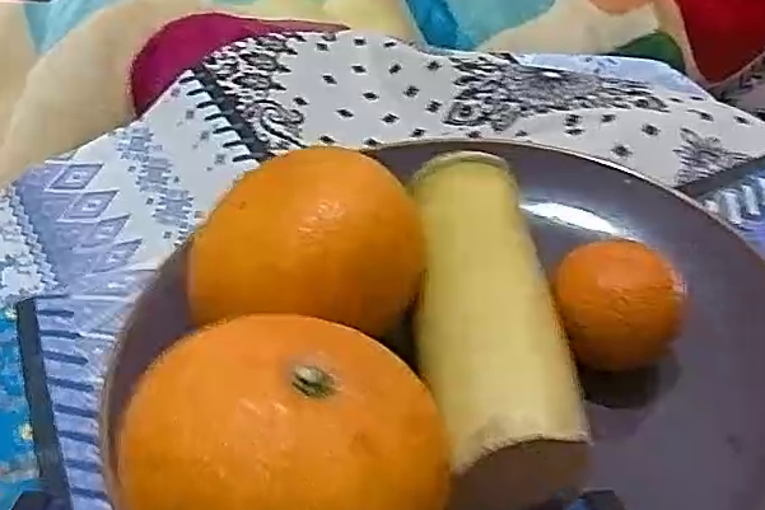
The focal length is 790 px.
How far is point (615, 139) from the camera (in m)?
0.278
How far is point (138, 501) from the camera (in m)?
0.138
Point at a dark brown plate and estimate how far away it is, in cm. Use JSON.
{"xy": [724, 445], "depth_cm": 18.3}
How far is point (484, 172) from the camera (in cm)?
22.3
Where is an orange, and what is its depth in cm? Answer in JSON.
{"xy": [279, 463], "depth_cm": 13.1}
